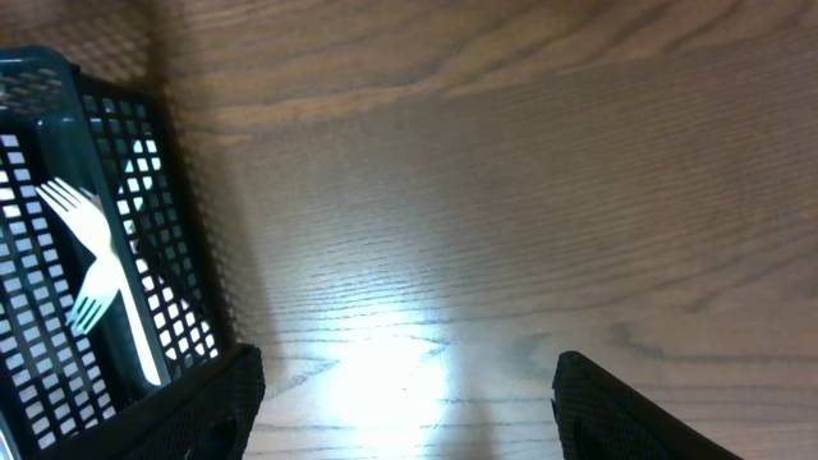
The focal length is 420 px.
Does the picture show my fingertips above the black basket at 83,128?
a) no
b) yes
a
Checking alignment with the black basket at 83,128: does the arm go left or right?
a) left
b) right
a
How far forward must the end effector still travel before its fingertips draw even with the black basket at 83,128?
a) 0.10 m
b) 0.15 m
b
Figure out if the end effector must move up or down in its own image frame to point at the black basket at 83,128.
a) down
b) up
b
